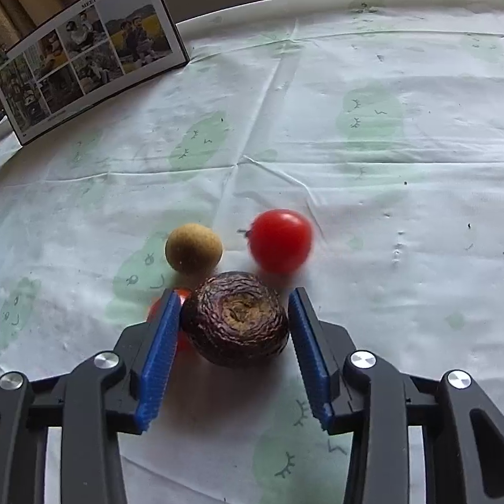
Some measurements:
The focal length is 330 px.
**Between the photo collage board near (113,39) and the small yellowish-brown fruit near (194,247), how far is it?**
About 338 mm.

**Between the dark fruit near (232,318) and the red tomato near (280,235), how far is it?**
About 43 mm.

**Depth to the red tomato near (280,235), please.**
About 134 mm.

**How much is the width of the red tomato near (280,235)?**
About 27 mm.

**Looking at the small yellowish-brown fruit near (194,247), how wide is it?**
About 28 mm.

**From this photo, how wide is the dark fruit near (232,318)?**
About 33 mm.

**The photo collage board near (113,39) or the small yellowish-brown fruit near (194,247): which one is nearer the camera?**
The small yellowish-brown fruit.

